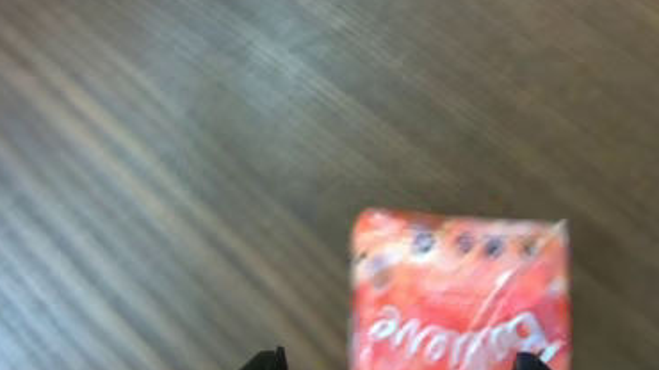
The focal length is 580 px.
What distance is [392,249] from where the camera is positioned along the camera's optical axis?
0.133 meters

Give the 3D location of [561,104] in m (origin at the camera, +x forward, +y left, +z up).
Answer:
(0.171, -0.072, 0.025)

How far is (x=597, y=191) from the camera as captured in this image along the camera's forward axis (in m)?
0.164

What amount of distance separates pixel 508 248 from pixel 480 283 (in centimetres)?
1.1

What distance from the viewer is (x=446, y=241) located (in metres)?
0.131

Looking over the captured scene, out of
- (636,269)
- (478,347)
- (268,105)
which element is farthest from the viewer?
(268,105)

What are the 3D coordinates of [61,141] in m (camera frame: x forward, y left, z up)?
(0.188, 0.082, 0.014)

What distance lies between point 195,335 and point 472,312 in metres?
0.083

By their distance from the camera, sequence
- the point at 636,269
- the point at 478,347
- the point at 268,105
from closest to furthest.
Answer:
the point at 478,347
the point at 636,269
the point at 268,105

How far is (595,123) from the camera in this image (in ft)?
0.551

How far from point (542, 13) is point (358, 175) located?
79mm

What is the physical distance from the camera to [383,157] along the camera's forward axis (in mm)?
174

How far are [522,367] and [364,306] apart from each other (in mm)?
52

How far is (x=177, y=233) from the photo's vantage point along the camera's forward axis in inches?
6.98

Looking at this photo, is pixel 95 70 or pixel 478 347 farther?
pixel 95 70

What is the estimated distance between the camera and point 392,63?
18.0 centimetres

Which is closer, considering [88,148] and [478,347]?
[478,347]

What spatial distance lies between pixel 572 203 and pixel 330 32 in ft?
0.303

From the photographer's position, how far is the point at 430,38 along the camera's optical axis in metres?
0.181

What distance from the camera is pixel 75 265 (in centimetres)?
17.9

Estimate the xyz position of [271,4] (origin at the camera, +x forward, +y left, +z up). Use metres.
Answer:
(0.190, 0.018, 0.059)

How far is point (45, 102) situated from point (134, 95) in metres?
0.028
